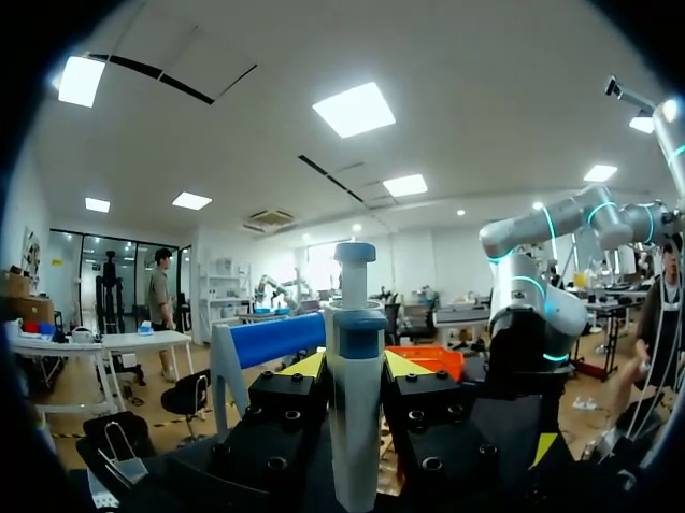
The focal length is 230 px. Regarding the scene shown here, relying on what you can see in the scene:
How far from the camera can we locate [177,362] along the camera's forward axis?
259.9 cm

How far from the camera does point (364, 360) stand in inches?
3.11

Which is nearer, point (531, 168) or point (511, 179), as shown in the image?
point (531, 168)

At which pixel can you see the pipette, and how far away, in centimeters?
[353,374], 7.9 centimeters

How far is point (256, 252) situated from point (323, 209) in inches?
92.02

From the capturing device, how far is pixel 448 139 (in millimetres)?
2170

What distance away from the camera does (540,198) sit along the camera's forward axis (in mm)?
3088

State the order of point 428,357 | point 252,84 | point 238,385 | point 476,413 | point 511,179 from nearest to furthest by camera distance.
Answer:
point 238,385
point 476,413
point 428,357
point 252,84
point 511,179

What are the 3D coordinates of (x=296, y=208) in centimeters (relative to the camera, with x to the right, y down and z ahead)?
(-86.4, -90.6, 415.2)

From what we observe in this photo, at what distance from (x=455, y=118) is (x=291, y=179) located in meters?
2.243

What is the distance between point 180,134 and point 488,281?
6.109 meters

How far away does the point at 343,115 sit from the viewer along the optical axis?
1.793 metres

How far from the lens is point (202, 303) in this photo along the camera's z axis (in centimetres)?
405.9

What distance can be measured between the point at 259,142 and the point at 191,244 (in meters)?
3.533

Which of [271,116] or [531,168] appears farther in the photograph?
[531,168]

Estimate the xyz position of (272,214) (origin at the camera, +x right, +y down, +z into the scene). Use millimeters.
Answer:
(-1359, -822, 4259)

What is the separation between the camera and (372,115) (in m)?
1.800

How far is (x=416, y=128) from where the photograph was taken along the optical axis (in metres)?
2.054
